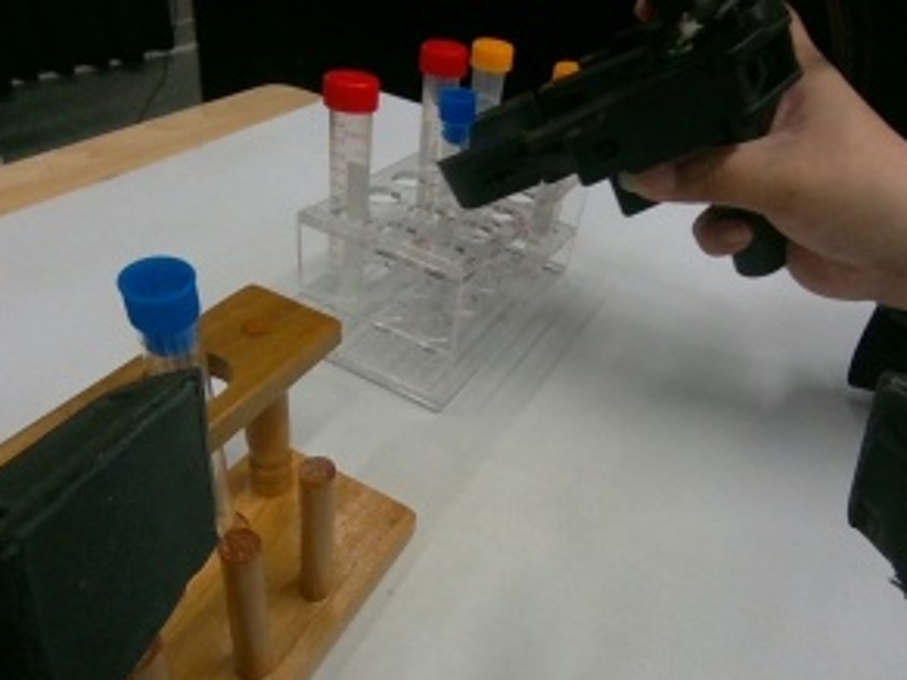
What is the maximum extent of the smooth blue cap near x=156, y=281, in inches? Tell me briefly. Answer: The length of the smooth blue cap near x=156, y=281 is about 0.9 in.
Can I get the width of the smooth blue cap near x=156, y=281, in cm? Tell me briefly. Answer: In reality, the smooth blue cap near x=156, y=281 is 1.5 cm wide.
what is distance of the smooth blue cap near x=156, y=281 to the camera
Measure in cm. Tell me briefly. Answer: The smooth blue cap near x=156, y=281 has a depth from the camera of 14.9 cm.
